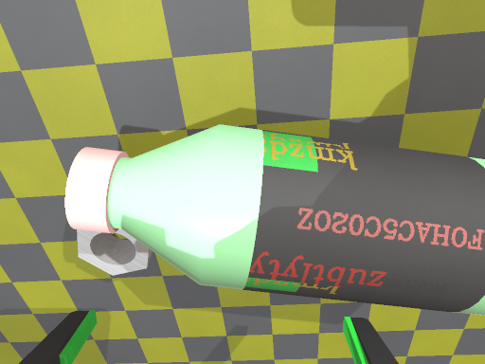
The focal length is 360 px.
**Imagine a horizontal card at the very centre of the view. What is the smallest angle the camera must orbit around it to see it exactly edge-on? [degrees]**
55

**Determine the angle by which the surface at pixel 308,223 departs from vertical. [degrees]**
54

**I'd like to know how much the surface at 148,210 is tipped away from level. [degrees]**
37

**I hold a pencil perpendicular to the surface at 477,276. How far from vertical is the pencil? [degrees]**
14

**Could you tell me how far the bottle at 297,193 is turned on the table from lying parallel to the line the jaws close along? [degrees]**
7

